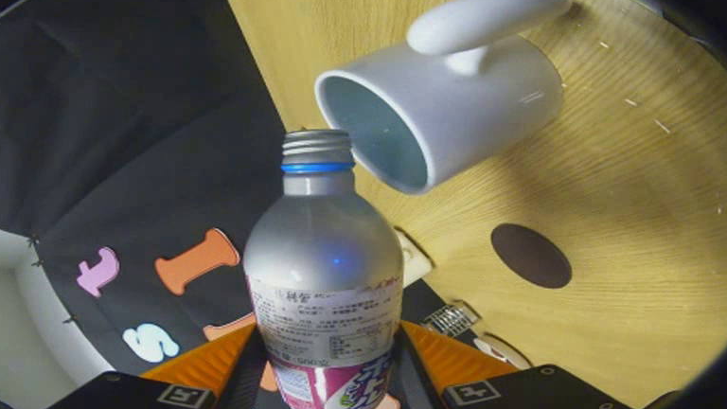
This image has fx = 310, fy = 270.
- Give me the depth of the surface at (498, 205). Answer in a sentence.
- It's 20.3 centimetres away.
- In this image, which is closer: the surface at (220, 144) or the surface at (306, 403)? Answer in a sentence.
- The closer one is the surface at (306, 403).
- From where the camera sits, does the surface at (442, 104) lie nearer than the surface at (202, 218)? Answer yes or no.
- yes
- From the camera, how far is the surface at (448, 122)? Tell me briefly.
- Close to 8.2 centimetres.
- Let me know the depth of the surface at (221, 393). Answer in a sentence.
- The surface at (221, 393) sits about 7.3 centimetres away.
